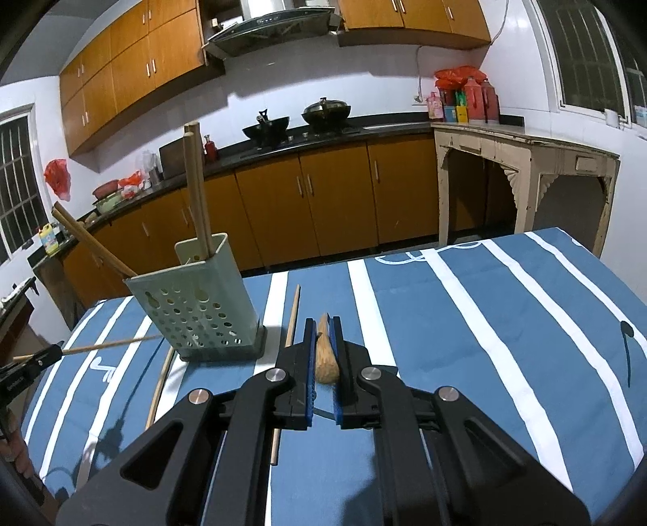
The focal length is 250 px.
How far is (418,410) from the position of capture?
6.1 cm

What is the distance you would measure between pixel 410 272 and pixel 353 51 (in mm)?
1886

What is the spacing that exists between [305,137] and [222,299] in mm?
1392

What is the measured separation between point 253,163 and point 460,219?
1.364 m

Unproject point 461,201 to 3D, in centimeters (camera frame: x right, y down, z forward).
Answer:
(90.2, -40.1, 142.3)

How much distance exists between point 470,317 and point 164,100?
236.7 centimetres

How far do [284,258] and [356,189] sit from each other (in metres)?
0.634

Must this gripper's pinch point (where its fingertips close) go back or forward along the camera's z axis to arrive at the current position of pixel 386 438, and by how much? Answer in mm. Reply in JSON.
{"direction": "back", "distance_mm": 81}

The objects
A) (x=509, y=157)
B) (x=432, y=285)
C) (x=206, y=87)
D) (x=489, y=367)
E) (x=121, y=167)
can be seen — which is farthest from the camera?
(x=121, y=167)

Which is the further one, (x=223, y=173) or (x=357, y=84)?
(x=357, y=84)

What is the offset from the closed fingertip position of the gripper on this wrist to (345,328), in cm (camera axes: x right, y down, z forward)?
(2.7, 4.6, 17.6)

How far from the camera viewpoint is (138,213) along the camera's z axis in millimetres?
1371

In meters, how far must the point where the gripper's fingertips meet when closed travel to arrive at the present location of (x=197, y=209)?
0.129

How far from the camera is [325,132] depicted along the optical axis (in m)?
1.441

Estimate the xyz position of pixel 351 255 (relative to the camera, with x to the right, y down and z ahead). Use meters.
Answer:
(0.183, -0.047, 1.641)

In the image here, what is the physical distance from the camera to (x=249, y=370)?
10.57 inches

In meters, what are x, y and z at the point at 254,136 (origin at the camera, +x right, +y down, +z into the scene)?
(-0.443, -0.807, 1.414)

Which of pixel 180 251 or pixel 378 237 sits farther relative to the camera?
pixel 378 237

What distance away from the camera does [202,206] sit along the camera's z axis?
0.171 metres

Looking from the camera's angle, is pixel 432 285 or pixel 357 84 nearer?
pixel 432 285

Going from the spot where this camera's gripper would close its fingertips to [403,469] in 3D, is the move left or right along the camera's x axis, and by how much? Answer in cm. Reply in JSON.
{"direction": "right", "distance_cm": 1.6}

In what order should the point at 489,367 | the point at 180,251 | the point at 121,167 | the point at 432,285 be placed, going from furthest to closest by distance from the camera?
1. the point at 121,167
2. the point at 432,285
3. the point at 180,251
4. the point at 489,367

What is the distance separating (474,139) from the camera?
0.801 meters

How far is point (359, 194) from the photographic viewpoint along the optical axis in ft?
4.614

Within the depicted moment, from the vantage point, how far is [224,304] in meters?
0.239

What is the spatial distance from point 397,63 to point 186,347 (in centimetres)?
213.1

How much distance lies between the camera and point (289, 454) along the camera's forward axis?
176 millimetres
